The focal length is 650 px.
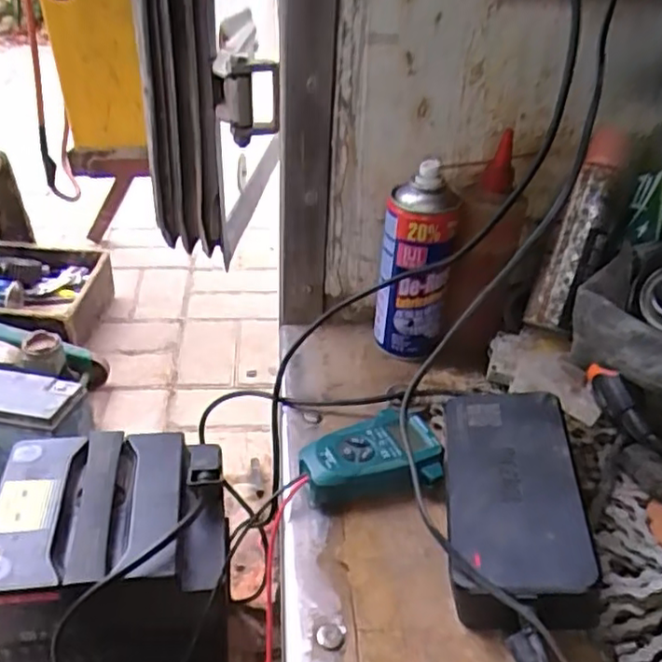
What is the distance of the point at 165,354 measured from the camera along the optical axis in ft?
3.744

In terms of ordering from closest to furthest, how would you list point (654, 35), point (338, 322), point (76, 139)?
point (654, 35) → point (338, 322) → point (76, 139)

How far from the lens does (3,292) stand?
108.4 cm

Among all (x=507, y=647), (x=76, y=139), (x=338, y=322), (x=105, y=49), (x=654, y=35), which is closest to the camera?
(x=507, y=647)

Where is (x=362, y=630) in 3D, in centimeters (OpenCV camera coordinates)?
(1.9, 18.4, 39.8)

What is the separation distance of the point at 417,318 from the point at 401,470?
174 mm

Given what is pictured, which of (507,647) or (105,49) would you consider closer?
(507,647)

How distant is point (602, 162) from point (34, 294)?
3.254ft

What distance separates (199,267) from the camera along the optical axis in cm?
142.5

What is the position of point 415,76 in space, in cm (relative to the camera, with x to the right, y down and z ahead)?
(7.2, -21.8, 55.6)

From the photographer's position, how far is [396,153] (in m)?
0.595

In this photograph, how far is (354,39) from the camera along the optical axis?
54.6cm

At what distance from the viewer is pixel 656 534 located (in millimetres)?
450

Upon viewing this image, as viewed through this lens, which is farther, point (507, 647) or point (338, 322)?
point (338, 322)

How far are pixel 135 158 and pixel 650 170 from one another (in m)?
0.671

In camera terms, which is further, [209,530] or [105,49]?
[105,49]

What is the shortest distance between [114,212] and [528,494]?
4.311ft

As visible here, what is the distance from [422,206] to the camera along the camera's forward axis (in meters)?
0.563

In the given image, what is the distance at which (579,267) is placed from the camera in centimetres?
55.6

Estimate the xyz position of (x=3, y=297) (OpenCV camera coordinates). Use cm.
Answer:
(-54.7, -5.5, 108.4)

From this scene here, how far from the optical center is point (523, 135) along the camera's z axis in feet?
1.899

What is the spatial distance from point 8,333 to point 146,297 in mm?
373

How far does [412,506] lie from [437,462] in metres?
0.037
